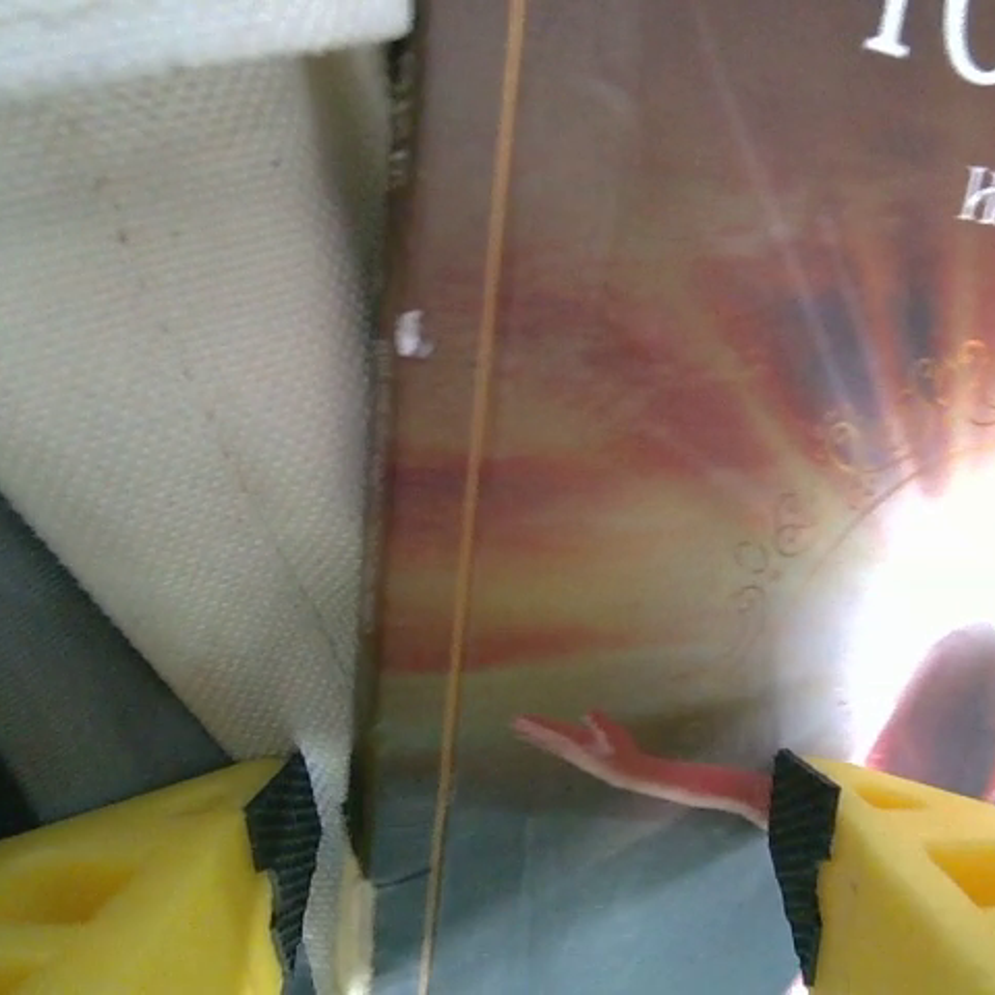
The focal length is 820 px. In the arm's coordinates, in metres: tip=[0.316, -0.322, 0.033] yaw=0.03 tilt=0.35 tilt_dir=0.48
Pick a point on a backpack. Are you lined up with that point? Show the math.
Backpack: at (115, 374)
Where the gripper would land: (544, 795)
Gap right in the image ≈ -0.037 m
Gap up in the image ≈ 0.051 m
Image right, in the arm's axes = (cos(yaw), sin(yaw)) = (cos(0.03), sin(0.03)) = (1.000, 0.030)
Image up, in the arm's axes = (-sin(yaw), cos(yaw)) = (-0.030, 1.000)
Move = gap right × image right + gap up × image up = -0.037 × (1.000, 0.030) + 0.051 × (-0.030, 1.000) = (-0.039, 0.050) m
New position = tip + move = (0.316, -0.322) + (-0.039, 0.050) = (0.277, -0.272) m
Length of the move = √((-0.039)² + 0.050²) = 0.063 m
Lined up (within 0.02 m)? 0.063 ≥ 0.02, so no
